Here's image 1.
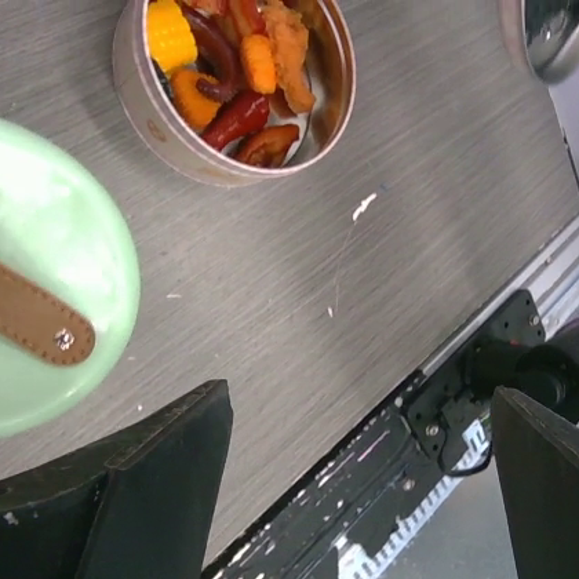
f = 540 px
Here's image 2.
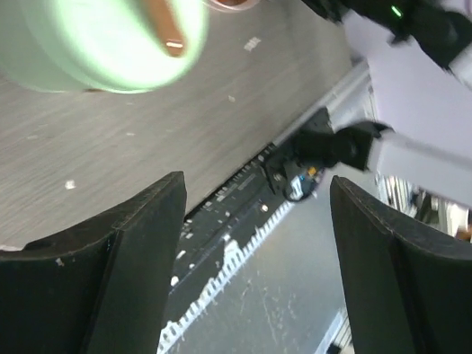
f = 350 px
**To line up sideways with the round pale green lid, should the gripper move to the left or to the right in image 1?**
left

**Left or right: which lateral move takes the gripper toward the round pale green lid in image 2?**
left

